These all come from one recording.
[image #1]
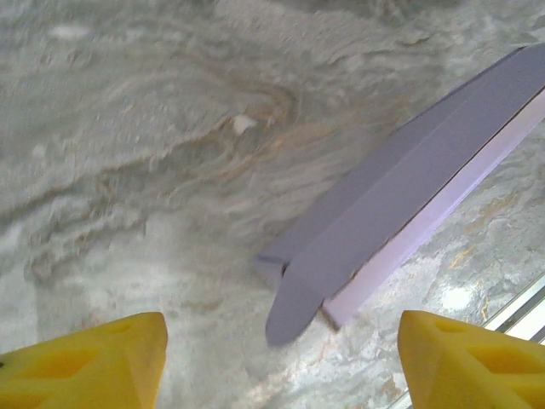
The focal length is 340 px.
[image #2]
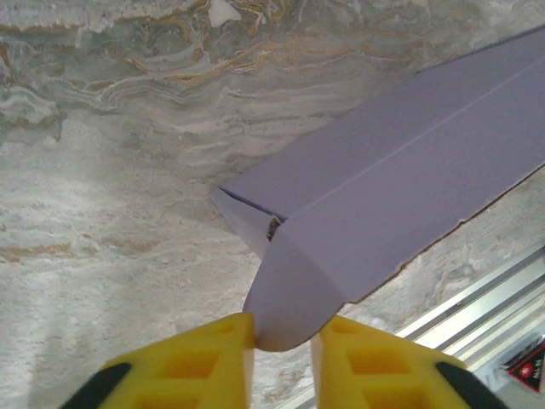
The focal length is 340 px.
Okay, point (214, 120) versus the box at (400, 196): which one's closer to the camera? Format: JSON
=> {"answer": "box at (400, 196)"}
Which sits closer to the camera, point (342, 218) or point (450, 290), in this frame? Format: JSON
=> {"answer": "point (342, 218)"}
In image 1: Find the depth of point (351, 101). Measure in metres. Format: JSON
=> {"answer_m": 0.335}
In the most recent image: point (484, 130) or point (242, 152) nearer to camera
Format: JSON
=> {"answer": "point (484, 130)"}
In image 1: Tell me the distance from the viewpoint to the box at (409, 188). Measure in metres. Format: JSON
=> {"answer_m": 0.176}
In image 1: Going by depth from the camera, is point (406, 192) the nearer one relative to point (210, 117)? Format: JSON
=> {"answer": true}
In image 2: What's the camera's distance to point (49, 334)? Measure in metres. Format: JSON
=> {"answer_m": 0.217}
